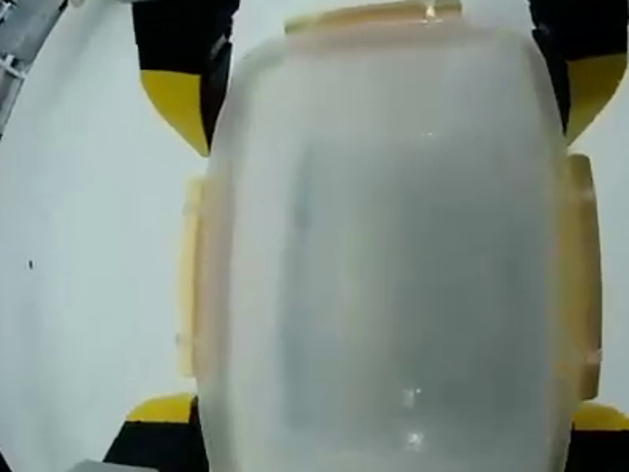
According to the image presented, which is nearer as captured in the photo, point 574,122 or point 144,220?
point 574,122

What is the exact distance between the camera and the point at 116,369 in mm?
214

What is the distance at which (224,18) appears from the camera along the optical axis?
77mm

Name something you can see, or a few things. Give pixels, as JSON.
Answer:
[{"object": "white table", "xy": [75, 251]}, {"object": "clear plastic food container", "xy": [384, 274]}]

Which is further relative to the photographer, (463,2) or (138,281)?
(138,281)

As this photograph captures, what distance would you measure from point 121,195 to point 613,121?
34.1cm

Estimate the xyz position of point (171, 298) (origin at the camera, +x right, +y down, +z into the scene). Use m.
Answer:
(-0.092, 0.038, 0.198)

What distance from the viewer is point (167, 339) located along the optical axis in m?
0.195

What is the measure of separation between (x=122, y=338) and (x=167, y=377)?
0.055 metres

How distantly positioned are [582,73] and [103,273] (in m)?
0.308

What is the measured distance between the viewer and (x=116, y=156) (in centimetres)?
25.8

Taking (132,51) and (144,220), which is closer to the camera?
(144,220)

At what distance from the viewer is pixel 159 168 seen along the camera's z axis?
0.226m

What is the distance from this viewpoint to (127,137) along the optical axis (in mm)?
256

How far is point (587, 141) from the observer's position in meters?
0.123

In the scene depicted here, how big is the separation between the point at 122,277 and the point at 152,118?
12.8cm

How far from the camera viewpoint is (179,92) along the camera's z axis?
87mm

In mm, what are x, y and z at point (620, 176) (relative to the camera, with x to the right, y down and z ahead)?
(149, -32, 113)
